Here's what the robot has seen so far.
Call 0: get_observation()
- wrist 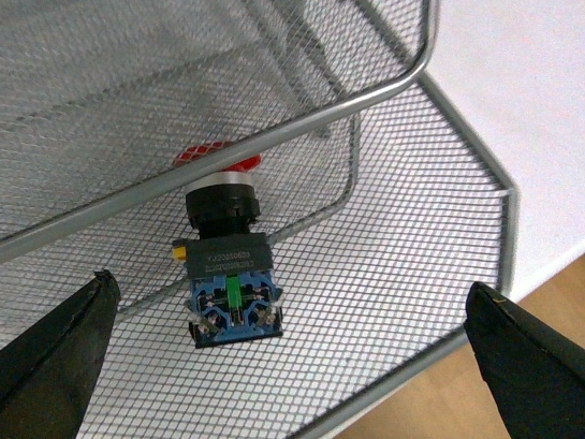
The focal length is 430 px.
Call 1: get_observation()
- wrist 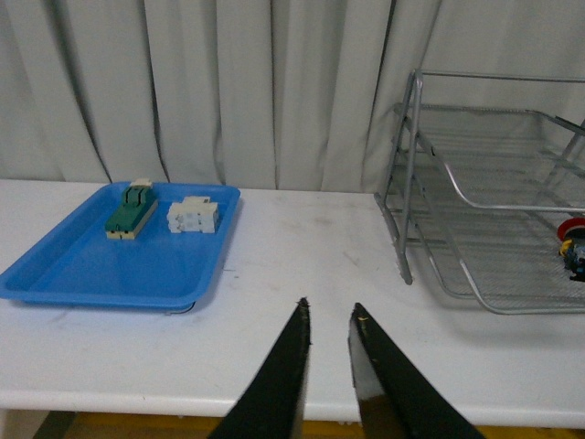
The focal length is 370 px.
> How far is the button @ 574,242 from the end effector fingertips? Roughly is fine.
403 millimetres.
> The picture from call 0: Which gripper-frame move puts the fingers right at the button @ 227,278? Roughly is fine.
Left: 16 millimetres, down: 43 millimetres, forward: 48 millimetres.
